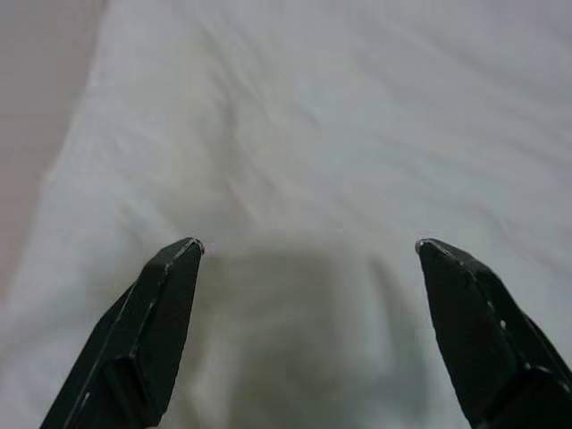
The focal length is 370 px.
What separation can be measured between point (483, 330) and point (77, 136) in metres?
0.197

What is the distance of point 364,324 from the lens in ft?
0.465

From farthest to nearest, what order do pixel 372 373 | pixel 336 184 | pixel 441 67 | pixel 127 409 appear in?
pixel 441 67 → pixel 336 184 → pixel 372 373 → pixel 127 409

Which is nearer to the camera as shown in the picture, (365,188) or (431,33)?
(365,188)

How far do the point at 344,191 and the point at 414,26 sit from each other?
17.4 centimetres

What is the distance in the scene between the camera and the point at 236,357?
12.9 cm

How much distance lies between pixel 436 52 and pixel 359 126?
0.104 m

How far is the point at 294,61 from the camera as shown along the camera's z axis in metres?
0.241

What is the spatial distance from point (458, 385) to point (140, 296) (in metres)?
0.074

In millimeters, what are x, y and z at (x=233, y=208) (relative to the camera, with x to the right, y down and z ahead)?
(-25, -2, 168)

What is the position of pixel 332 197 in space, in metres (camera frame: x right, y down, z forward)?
(0.021, -0.007, 0.181)

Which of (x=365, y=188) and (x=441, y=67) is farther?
(x=441, y=67)

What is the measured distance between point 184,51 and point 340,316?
0.161 metres

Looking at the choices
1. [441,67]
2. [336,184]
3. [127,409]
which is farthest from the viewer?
[441,67]

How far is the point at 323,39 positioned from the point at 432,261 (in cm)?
20.5

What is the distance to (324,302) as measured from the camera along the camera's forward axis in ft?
0.481

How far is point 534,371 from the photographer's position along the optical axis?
0.064 metres

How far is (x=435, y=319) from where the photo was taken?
0.327 ft

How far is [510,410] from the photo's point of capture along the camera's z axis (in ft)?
0.230

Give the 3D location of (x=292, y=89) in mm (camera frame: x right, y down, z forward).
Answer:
(2, -75, 226)

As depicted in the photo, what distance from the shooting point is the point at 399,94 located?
0.774ft

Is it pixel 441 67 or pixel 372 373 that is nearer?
pixel 372 373

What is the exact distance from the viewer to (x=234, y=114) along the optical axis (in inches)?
7.63
